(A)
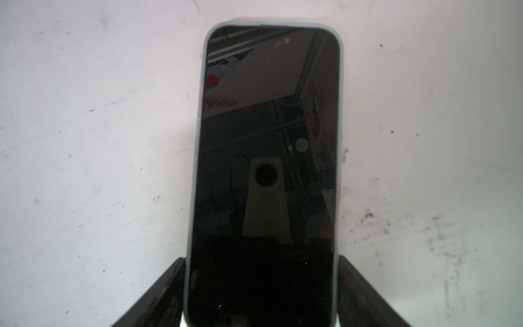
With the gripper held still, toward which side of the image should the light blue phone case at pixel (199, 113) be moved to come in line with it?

Right.

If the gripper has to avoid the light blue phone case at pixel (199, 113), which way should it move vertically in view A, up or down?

Down.

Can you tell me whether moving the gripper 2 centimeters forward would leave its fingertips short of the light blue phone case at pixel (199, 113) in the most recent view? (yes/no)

Yes.

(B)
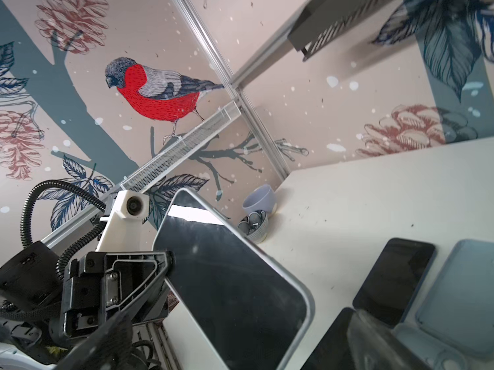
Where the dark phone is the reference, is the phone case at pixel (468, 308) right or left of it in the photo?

Right.

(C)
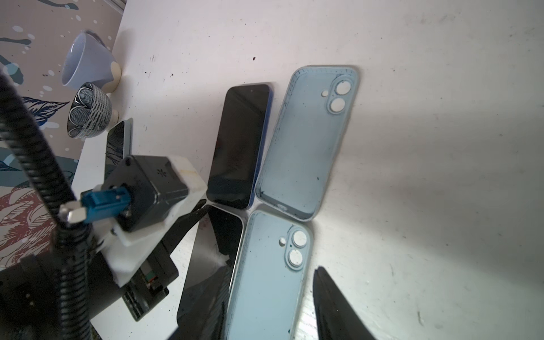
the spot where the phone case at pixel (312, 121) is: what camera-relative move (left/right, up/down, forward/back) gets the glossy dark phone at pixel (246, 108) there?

7.7 centimeters right / 2.5 centimeters down / 4.2 centimeters back.

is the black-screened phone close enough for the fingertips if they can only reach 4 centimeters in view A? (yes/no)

No.

